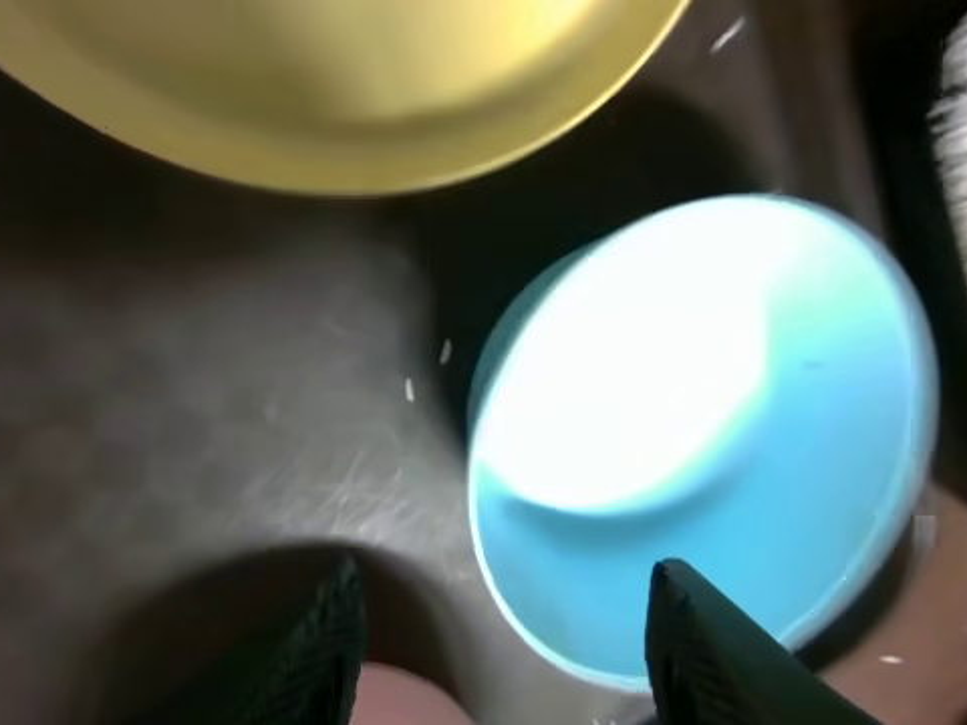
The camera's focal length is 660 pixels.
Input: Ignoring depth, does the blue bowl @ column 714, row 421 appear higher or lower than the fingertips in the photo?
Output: The blue bowl @ column 714, row 421 is higher in the photo.
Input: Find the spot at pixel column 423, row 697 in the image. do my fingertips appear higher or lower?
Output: In the image, the fingertips appear higher than the spot at pixel column 423, row 697.
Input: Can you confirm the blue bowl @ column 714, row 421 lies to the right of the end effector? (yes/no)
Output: yes
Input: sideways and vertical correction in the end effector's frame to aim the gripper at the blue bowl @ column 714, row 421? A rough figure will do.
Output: Move the gripper 7 cm to the right and 3 cm down.
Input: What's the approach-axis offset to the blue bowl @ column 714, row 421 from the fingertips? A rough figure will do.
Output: 10 cm in the pointing direction.
